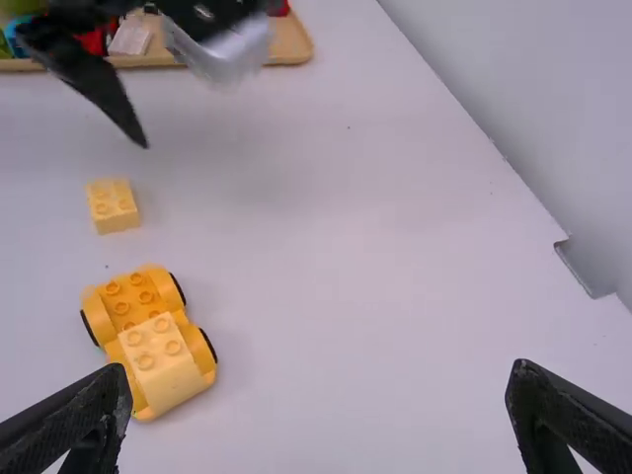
The pale yellow block at column 158, row 360 lies at roughly 8.7 inches from the camera.
The small yellow studded plastic block at column 113, row 204 lies at roughly 11.7 inches from the camera.
Relative to the gripper, the pale yellow block at column 158, row 360 is on the left.
The sideways correction needed to align the end effector with the small yellow studded plastic block at column 113, row 204 is 6.3 inches left.
